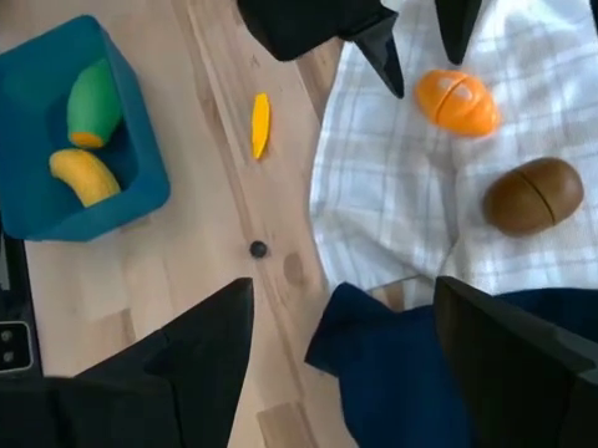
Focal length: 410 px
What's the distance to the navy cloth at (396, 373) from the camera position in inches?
10.7 inches
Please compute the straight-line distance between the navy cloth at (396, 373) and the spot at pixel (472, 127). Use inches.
7.8 inches
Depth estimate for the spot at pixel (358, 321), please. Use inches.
11.7 inches
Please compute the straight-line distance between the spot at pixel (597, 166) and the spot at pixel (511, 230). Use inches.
3.4 inches
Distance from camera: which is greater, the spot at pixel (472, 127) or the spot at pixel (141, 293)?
the spot at pixel (141, 293)
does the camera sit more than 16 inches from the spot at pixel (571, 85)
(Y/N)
N
